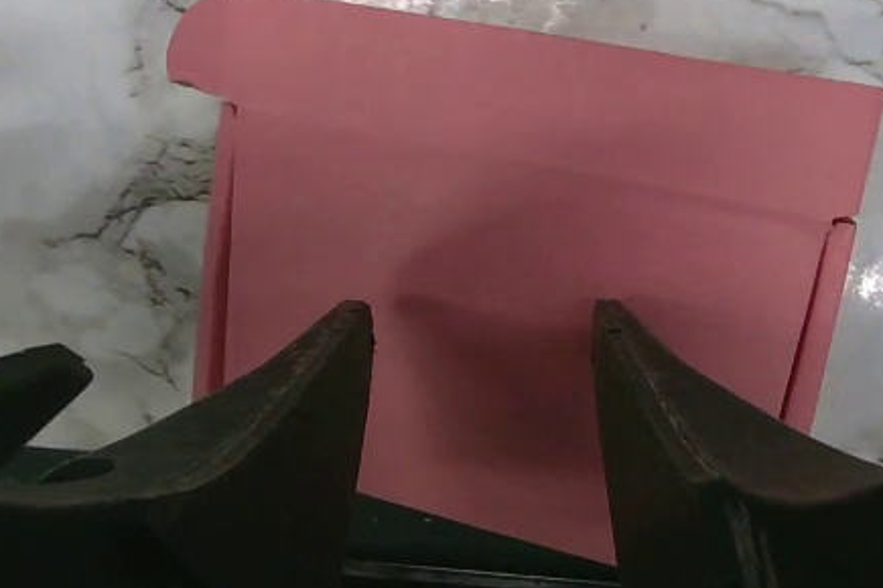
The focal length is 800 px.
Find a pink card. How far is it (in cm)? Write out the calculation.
Location: (478, 181)
Edge pixels: (208, 239), (828, 338)
Apparent span = sqrt((828 - 208)^2 + (338 - 239)^2) = 628 px
True span: about 12.6 cm
Distance from the camera = focal length * true span / apparent span = 800 * 12.6 / 628 = 16.1 cm
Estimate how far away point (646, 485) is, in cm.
9.2
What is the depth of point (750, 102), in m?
0.140
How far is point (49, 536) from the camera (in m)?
0.047
